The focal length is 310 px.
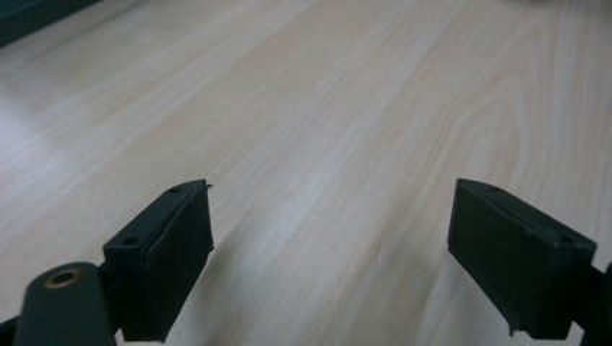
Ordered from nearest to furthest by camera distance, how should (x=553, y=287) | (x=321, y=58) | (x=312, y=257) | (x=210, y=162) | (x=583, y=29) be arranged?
(x=553, y=287) < (x=312, y=257) < (x=210, y=162) < (x=321, y=58) < (x=583, y=29)

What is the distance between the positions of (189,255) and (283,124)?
80 mm

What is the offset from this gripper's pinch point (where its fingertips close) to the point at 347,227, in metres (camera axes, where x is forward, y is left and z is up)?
(0.003, -0.006, -0.013)

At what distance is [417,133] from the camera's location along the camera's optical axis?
14.3 centimetres

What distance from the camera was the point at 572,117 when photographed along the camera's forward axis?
0.15 meters

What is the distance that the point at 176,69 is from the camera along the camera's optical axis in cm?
16.3

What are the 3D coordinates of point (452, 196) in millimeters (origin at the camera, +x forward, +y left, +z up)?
(125, -59, -9)

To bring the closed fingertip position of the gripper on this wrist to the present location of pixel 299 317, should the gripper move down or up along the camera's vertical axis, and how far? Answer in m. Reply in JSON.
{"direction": "down", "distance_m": 0.038}

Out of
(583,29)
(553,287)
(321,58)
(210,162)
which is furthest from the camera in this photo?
(583,29)

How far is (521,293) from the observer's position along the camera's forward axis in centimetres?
6.8

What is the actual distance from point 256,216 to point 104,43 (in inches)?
5.57

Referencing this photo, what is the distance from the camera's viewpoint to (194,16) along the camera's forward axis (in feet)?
0.63

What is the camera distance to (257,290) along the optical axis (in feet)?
0.34

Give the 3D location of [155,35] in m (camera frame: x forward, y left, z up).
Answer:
(0.180, 0.087, 0.080)

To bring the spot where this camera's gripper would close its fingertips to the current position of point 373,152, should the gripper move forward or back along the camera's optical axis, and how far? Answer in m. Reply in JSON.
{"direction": "forward", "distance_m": 0.023}

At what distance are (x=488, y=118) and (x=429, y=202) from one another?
61 mm

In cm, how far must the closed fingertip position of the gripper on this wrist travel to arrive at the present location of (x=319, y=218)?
1.2

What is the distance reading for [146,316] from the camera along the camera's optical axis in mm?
64

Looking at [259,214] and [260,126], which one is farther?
[260,126]

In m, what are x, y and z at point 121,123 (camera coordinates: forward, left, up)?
(0.142, 0.084, 0.023)

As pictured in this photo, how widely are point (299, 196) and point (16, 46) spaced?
0.18 metres

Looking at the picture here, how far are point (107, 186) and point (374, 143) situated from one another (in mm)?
112

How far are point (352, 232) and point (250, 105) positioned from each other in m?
0.08

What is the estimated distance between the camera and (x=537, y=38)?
0.19 m

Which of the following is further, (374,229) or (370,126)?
(370,126)

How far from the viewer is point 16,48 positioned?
17.0 centimetres
